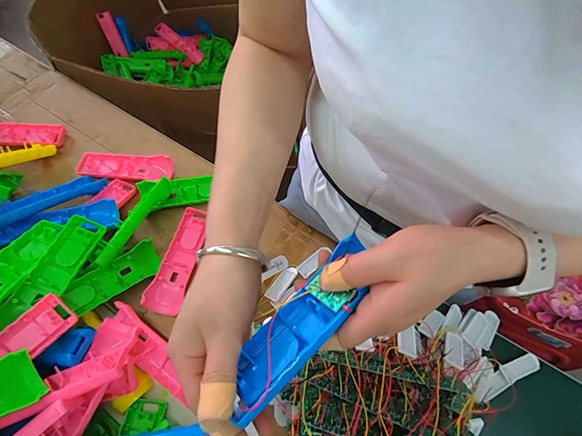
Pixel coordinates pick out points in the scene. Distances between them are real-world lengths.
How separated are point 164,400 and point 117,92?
1.784ft

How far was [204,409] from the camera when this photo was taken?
0.195 meters

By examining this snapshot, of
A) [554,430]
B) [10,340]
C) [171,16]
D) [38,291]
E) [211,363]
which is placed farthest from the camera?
[171,16]

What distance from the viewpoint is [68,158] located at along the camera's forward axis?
1.896 feet

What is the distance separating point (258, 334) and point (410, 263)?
118 mm

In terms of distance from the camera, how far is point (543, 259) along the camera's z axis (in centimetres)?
22.0

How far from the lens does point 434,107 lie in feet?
0.527

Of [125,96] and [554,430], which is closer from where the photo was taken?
[554,430]

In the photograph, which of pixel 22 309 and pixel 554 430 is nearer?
pixel 22 309

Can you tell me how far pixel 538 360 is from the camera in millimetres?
440

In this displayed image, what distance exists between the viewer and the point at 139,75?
0.927 m

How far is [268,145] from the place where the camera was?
28.2 cm

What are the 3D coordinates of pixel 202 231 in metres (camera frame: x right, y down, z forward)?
(-0.133, 0.021, 0.499)

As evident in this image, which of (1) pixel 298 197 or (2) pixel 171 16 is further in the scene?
(2) pixel 171 16

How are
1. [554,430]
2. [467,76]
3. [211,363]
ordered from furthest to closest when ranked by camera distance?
[554,430] > [211,363] > [467,76]

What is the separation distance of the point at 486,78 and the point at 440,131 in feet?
0.098

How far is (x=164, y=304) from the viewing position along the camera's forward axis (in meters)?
0.447

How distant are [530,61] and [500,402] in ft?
1.447

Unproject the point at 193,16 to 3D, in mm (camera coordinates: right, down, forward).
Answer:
(-318, -656, 1072)

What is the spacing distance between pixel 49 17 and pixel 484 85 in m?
0.987

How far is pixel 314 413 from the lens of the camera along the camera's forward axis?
32.6 centimetres

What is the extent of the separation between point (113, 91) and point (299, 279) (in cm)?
50.8

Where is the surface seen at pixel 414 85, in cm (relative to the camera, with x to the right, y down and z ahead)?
(6.0, -6.4, 16.0)
